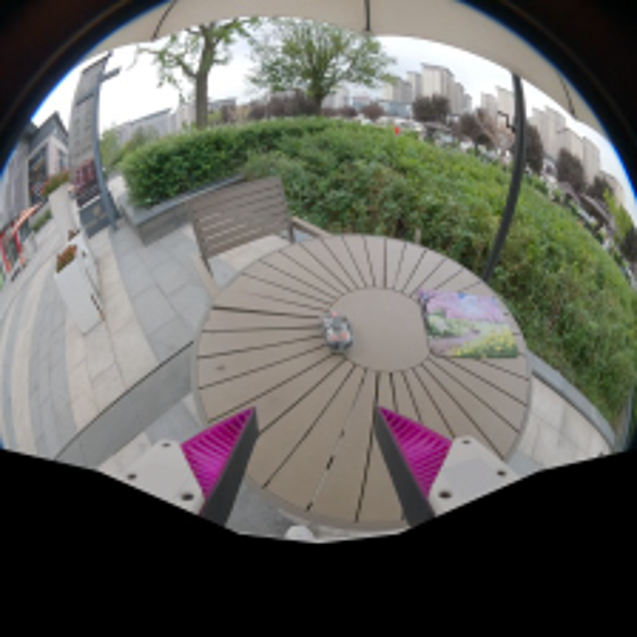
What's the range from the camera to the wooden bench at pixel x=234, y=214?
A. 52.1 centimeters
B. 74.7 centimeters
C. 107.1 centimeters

C

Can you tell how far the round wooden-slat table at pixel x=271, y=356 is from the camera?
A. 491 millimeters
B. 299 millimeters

A

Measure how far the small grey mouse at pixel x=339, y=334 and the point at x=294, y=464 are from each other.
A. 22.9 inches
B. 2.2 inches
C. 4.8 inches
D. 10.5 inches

D

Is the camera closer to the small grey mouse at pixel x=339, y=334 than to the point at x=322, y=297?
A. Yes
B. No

A

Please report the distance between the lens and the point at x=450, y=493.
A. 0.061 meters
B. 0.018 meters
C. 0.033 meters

A

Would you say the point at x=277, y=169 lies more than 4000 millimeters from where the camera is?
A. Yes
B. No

B

